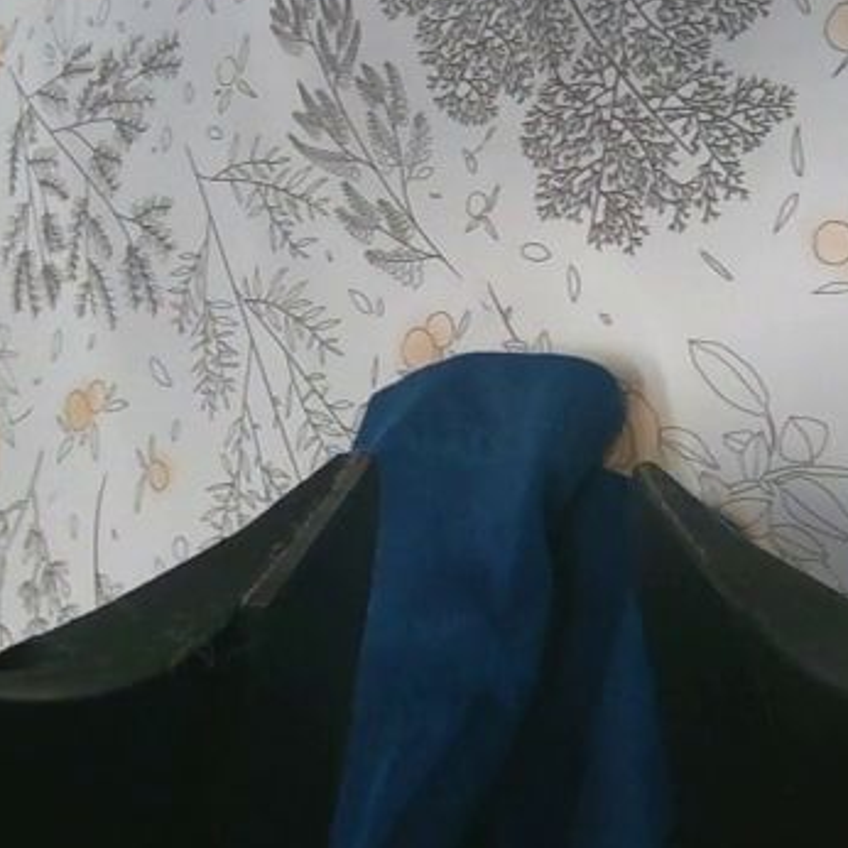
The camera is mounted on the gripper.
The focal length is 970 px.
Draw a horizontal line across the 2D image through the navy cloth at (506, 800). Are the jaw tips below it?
No.
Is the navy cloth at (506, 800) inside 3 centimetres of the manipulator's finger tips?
No.
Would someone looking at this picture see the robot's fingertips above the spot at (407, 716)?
Yes.
